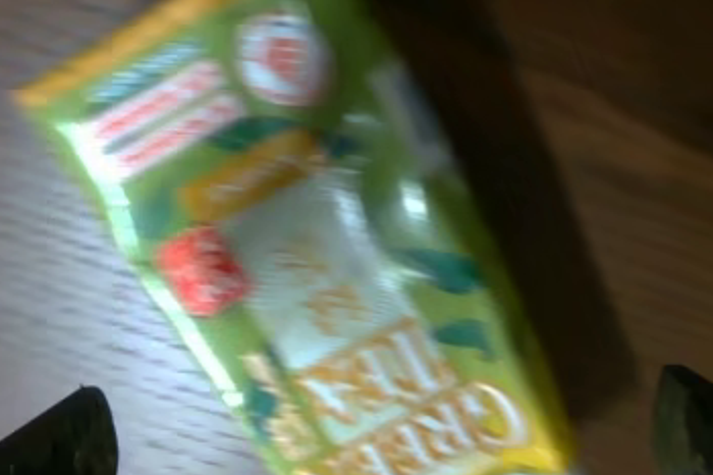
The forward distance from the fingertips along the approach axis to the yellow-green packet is 3 cm.
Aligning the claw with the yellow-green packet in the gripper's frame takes 2 cm left and 4 cm up.
